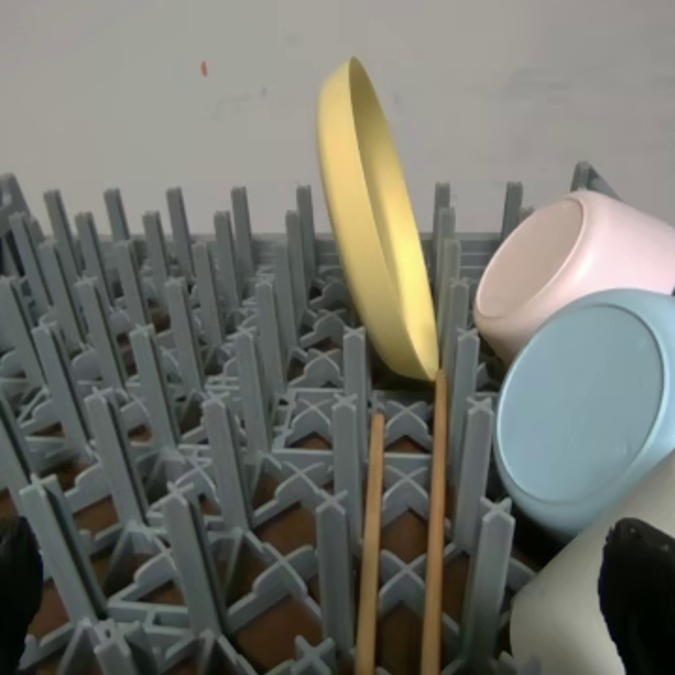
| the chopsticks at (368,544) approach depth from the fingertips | 13 centimetres |
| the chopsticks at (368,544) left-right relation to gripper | right |
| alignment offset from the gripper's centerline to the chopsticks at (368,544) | right 3 centimetres; down 13 centimetres |
